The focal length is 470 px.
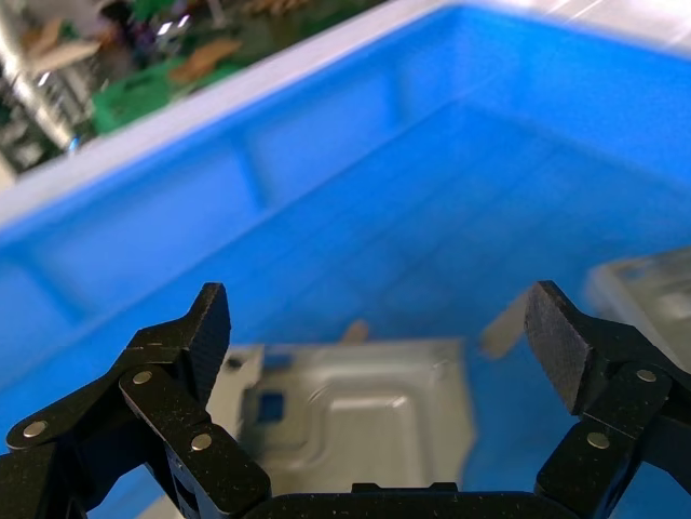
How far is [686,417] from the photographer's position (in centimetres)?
9.9

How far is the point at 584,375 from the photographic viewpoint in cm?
12.3

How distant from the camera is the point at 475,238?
32.2cm

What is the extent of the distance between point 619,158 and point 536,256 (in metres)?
0.125

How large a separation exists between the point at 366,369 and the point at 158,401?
0.161 m

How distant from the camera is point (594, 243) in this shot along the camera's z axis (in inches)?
11.98

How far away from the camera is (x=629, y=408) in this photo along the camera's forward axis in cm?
9.4

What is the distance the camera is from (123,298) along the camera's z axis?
0.311m

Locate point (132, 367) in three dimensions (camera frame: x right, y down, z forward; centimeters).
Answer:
(-5.2, 2.6, 11.3)

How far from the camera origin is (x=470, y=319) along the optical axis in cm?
27.6

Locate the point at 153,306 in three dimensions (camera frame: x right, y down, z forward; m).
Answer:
(-0.129, 0.032, 0.314)

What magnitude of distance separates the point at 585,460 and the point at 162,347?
9.8 centimetres

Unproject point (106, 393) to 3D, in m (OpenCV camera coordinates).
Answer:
(-0.054, 0.030, 0.105)

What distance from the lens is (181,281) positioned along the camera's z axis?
0.327 m

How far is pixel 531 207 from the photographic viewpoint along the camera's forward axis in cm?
33.6
